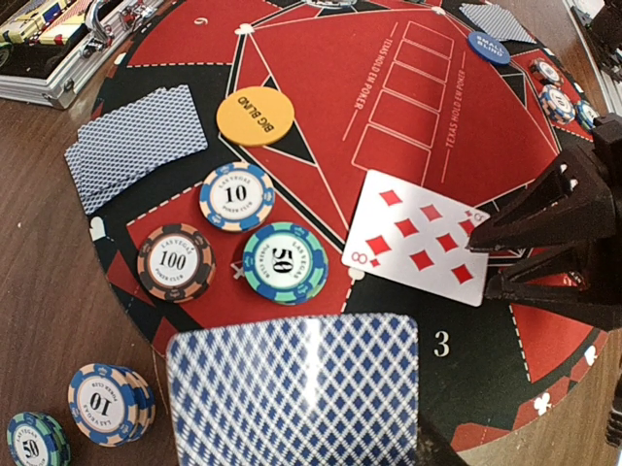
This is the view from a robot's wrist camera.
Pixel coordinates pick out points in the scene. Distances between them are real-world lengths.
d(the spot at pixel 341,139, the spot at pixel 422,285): 0.10 m
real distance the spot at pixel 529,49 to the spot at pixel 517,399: 0.35 m
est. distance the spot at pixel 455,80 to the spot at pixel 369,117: 0.10 m
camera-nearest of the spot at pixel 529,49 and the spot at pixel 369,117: The spot at pixel 369,117
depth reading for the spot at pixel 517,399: 0.16 m
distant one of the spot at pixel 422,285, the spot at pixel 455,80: The spot at pixel 455,80
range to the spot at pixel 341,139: 0.20 m
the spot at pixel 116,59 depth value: 0.21 m
